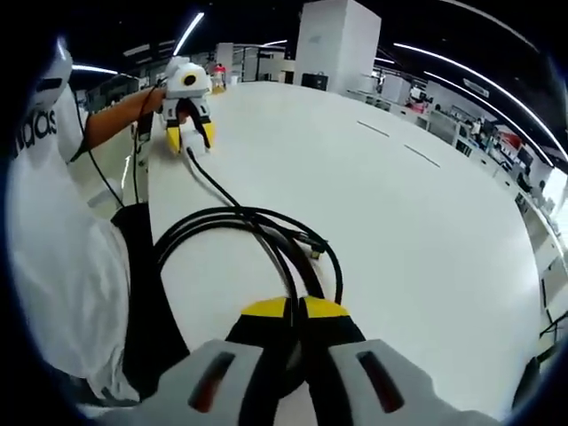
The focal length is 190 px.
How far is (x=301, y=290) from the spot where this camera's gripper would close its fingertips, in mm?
7

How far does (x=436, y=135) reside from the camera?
1463 millimetres

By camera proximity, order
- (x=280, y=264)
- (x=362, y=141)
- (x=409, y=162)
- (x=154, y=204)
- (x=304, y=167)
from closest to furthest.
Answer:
(x=280, y=264) < (x=154, y=204) < (x=304, y=167) < (x=409, y=162) < (x=362, y=141)

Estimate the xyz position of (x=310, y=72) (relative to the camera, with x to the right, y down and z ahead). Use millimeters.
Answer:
(282, -2568, 2602)

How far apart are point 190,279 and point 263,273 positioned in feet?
0.20

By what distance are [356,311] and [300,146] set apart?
0.904 ft

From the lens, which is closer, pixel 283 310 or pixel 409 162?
pixel 283 310

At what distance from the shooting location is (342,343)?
0.200ft

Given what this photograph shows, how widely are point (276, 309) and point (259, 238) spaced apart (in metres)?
0.08

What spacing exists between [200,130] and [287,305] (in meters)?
0.31

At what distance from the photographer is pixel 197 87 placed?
25.3cm

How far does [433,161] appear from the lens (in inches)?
15.64

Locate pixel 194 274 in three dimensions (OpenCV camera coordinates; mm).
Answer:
(-79, 46, 129)

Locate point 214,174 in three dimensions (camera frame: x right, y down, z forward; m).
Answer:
(-0.107, -0.056, 0.230)

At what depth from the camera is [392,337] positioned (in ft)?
0.34

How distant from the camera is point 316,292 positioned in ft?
0.42

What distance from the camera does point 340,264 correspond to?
15.1 cm

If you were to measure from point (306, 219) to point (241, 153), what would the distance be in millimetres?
168

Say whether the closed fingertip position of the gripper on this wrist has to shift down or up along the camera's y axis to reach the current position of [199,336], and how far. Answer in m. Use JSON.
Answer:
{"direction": "down", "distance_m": 0.026}

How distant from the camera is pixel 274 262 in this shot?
147 mm

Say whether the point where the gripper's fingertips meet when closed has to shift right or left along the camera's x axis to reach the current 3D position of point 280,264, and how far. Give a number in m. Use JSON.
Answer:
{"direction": "left", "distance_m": 0.022}

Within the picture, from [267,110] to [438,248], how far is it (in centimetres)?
57.0

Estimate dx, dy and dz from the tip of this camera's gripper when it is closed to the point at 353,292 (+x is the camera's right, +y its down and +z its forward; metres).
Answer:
(0.035, 0.004, 0.005)

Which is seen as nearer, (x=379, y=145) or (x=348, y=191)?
(x=348, y=191)

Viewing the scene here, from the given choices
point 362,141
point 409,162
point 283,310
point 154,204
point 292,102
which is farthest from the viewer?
point 292,102

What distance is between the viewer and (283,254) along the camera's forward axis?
0.15 metres

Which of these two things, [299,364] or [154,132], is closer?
[299,364]
